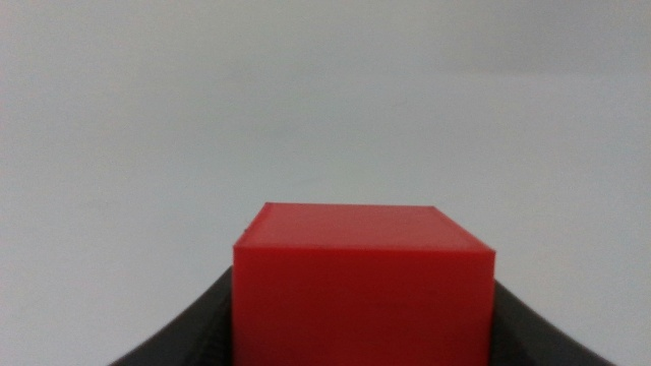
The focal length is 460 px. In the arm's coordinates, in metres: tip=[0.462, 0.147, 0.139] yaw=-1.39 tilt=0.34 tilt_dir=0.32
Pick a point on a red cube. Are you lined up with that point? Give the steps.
Red cube: at (364, 283)
Spot straight below the gripper: (351, 304)
Gap right in the picture ≈ 0.002 m
Gap up in the picture ≈ 0.011 m
Picture right, in the arm's axes = (cos(yaw), sin(yaw)) = (cos(-1.39), sin(-1.39)) = (0.180, -0.984)
Picture up, in the arm's axes = (-sin(yaw), cos(yaw)) = (0.984, 0.180)
Move = gap right * picture right + gap up * picture up = 0.002 * (0.180, -0.984) + 0.011 * (0.984, 0.180) = (0.011, 0.000) m
Goal = tip + move = (0.462, 0.147) + (0.011, 0.000) = (0.473, 0.147) m
Length of the move = sqrt(0.011^2 + 0.000^2) = 0.011 m
Lined up (within 0.02 m)? 0.011 < 0.02, so yes
